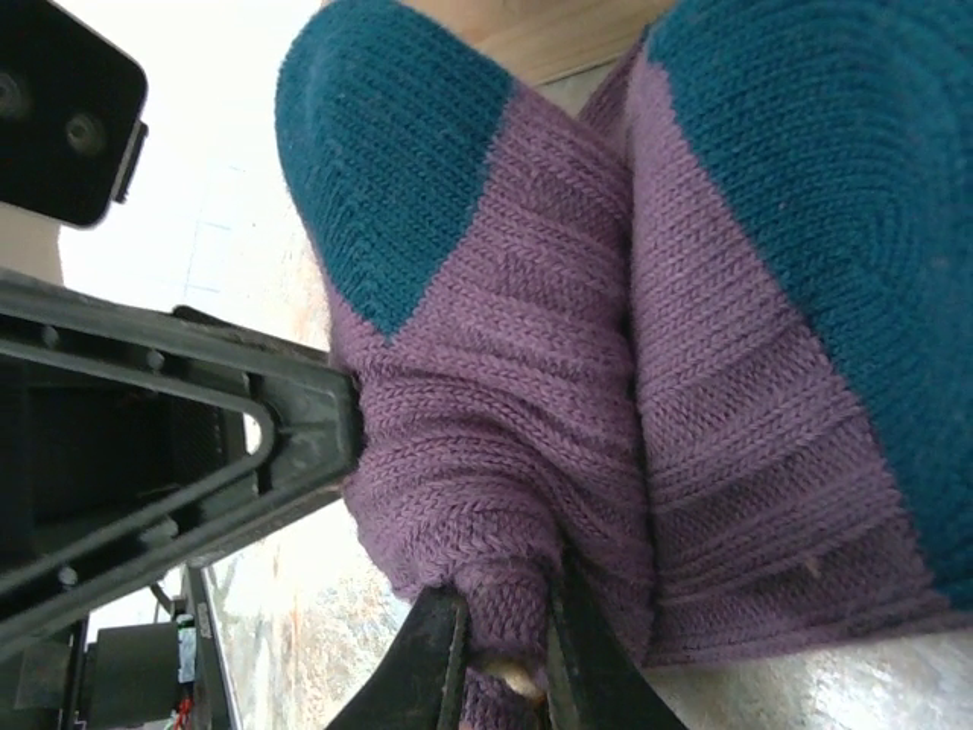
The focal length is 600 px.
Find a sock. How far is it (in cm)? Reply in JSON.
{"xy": [464, 212], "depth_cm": 8.3}
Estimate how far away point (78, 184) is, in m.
0.141
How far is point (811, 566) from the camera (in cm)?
7.5
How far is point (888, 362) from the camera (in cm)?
6.9
